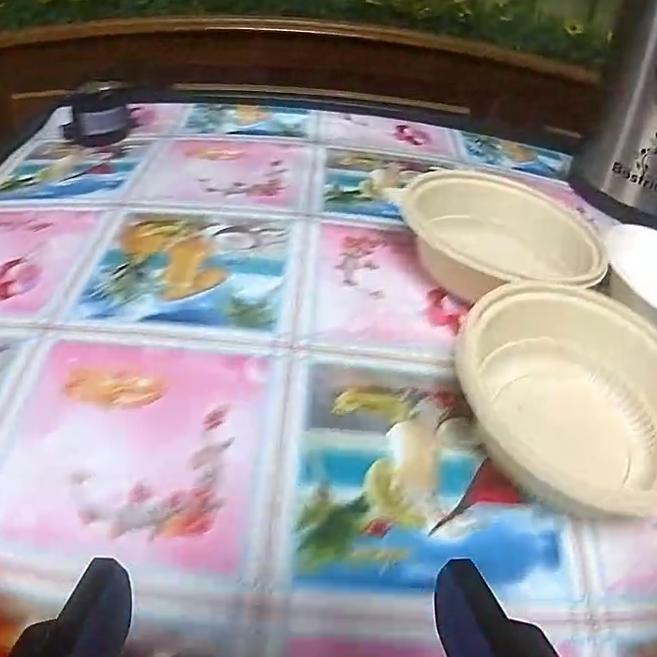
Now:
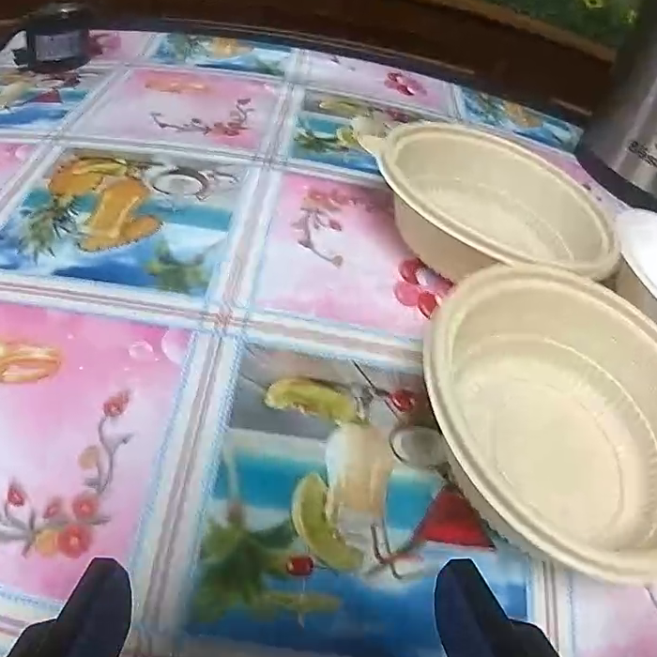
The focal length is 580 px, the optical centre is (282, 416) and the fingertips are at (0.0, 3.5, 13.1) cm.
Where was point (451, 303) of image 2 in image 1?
[471, 319]
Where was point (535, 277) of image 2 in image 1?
[537, 291]
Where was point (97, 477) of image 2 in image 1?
[206, 474]
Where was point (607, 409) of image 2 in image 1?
[609, 392]
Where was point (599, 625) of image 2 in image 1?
[622, 562]
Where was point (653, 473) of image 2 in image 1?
[652, 438]
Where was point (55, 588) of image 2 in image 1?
[186, 562]
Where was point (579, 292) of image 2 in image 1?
[575, 299]
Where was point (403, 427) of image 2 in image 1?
[446, 419]
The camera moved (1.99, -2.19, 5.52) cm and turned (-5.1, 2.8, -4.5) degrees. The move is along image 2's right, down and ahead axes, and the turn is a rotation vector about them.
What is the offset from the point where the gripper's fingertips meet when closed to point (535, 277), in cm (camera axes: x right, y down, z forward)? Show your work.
Match in image 1: (537, 291)
Lens distortion: too large to triangulate
Depth by eye ≈ 23.2 cm
Right of the camera ≈ 11.1 cm
Down from the camera ≈ -6.1 cm
From the fingertips = (right, down, depth) - fingertips = (11.1, -6.1, 23.2) - (0.0, 3.5, 13.1) = (11.1, -9.6, 10.1) cm
Between the fingers? no
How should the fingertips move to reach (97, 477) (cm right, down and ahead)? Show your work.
Match in image 1: (206, 474)
Lens distortion: too large to triangulate
Depth by eye ≈ 20.0 cm
Right of the camera ≈ -6.7 cm
Down from the camera ≈ 2.2 cm
From the fingertips = (right, down, depth) - fingertips = (-6.7, 2.2, 20.0) - (0.0, 3.5, 13.1) = (-6.7, -1.3, 6.9) cm
Between the fingers? no
